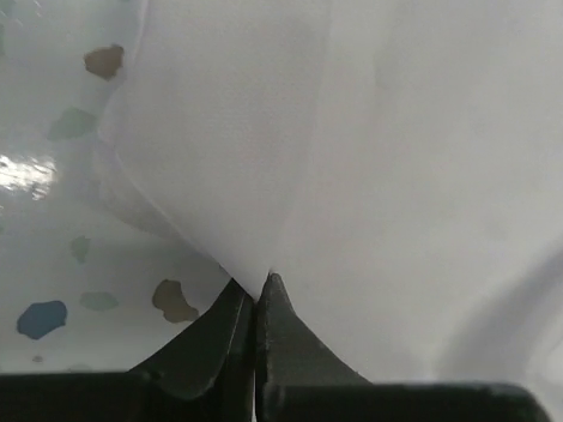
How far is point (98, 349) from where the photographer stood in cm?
15.5

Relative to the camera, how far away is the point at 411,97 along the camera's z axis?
0.526 ft

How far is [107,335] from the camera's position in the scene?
0.506 feet

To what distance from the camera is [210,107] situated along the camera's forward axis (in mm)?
141

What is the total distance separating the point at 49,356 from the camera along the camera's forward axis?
0.151m

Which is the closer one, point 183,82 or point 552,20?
point 183,82

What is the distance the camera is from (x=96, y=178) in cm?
13.7

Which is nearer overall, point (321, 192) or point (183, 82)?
point (183, 82)

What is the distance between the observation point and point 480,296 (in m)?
0.199

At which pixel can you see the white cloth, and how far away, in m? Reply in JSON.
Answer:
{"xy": [289, 152], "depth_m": 0.154}

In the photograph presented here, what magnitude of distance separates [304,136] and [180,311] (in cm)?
7.2

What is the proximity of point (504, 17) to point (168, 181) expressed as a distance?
12.8 cm

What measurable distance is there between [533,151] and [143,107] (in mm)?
149

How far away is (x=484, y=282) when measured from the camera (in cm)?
19.8

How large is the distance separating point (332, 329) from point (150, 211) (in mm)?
85

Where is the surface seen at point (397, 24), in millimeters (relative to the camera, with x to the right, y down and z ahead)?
(37, -60, 149)

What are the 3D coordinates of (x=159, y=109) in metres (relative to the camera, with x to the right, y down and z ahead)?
(-0.036, -0.030, 0.136)

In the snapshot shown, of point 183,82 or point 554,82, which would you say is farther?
point 554,82
